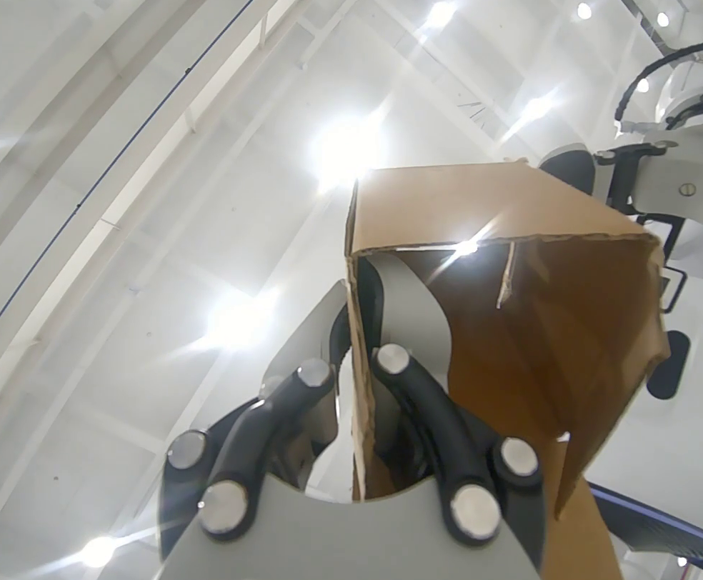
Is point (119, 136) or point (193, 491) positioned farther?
point (119, 136)

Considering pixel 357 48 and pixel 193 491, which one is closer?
pixel 193 491

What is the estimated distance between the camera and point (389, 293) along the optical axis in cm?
10.4

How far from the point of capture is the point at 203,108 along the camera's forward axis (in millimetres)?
4066

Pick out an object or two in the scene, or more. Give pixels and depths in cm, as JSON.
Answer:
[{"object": "carton", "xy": [520, 261], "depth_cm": 16.5}]

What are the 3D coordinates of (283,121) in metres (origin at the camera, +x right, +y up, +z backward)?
(-0.822, 2.127, -4.147)

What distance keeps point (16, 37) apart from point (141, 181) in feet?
5.62

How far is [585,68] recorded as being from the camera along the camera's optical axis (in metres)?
4.22

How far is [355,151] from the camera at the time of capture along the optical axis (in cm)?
419.6

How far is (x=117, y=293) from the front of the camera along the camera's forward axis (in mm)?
4175

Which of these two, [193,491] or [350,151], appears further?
[350,151]

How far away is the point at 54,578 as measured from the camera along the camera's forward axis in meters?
3.75

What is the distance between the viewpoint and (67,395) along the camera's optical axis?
13.351 feet

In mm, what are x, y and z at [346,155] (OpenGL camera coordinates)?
(-31, 1696, -4211)

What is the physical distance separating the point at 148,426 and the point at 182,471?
514.0 centimetres

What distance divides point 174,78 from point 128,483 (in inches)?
199.29

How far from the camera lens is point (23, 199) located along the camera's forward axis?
10.875ft

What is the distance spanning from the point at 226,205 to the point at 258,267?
883 mm
